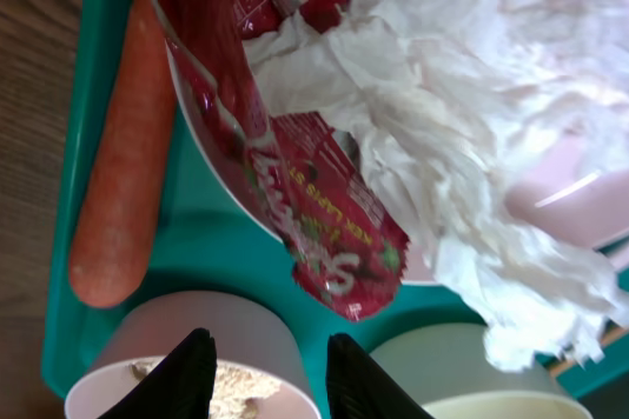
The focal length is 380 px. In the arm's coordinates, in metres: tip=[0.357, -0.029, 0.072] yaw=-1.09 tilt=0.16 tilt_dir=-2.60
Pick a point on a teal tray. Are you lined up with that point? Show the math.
Teal tray: pixel (209, 234)
Spot straight below the gripper: (269, 222)
Error right in the picture ≈ -0.027 m
Error up in the picture ≈ -0.024 m
Picture right, in the arm's axes = (cos(yaw), sin(yaw)) = (cos(-1.09), sin(-1.09)) = (0.462, -0.887)
Picture up, in the arm's axes = (-sin(yaw), cos(yaw)) = (0.887, 0.462)
Move = error right × picture right + error up × picture up = -0.027 × (0.462, -0.887) + (-0.024) × (0.887, 0.462) = (-0.034, 0.013) m
New position = tip + move = (0.357, -0.029) + (-0.034, 0.013) = (0.323, -0.016) m
Distance to move = √((-0.034)² + 0.013²) = 0.036 m
Lined up (within 0.02 m)? 0.036 ≥ 0.02, so no
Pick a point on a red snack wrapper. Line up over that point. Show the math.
Red snack wrapper: pixel (337, 230)
Spot straight below the gripper: (269, 222)
Error right in the picture ≈ 0.019 m
Error up in the picture ≈ 0.015 m (measured parallel to the ground, though from here the point appears below the landing spot)
Picture right, in the arm's axes = (cos(yaw), sin(yaw)) = (cos(-1.09), sin(-1.09)) = (0.462, -0.887)
Picture up, in the arm's axes = (-sin(yaw), cos(yaw)) = (0.887, 0.462)
Move = error right × picture right + error up × picture up = 0.019 × (0.462, -0.887) + 0.015 × (0.887, 0.462) = (0.022, -0.010) m
New position = tip + move = (0.357, -0.029) + (0.022, -0.010) = (0.379, -0.039) m
Distance to move = √(0.022² + (-0.010)²) = 0.024 m
Lined up already (within 0.02 m)? 0.024 ≥ 0.02, so no
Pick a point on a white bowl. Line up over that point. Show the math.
White bowl: pixel (256, 346)
Spot straight below the gripper: (269, 222)
Error right in the picture ≈ -0.006 m
Error up in the picture ≈ -0.057 m
Picture right, in the arm's axes = (cos(yaw), sin(yaw)) = (cos(-1.09), sin(-1.09)) = (0.462, -0.887)
Picture up, in the arm's axes = (-sin(yaw), cos(yaw)) = (0.887, 0.462)
Move = error right × picture right + error up × picture up = -0.006 × (0.462, -0.887) + (-0.057) × (0.887, 0.462) = (-0.053, -0.021) m
New position = tip + move = (0.357, -0.029) + (-0.053, -0.021) = (0.304, -0.050) m
Distance to move = √((-0.053)² + (-0.021)²) = 0.057 m
Lined up already (within 0.02 m)? 0.057 ≥ 0.02, so no
